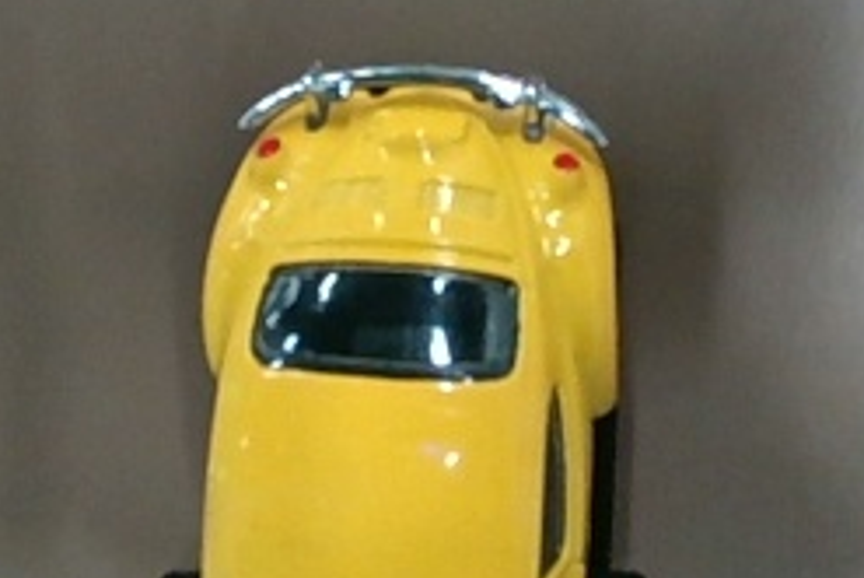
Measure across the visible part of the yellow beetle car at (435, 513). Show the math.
Real size ≈ 3.8 cm
Opposite edges: (206, 512), (587, 514)
Size in pixels = √((587 - 206)² + (514 - 512)²) = 381 px
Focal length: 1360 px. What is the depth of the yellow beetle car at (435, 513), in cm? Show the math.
Depth = focal length · real size / size in pixels = 1360 · 3.8 / 381 = 13.6 cm
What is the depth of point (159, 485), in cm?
17.1
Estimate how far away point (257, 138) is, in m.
0.16
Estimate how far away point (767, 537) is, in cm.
16.1
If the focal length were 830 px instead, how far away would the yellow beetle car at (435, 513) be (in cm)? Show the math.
Depth = focal length · real size / size in pixels = 830 · 3.8 / 381 = 8.3 cm
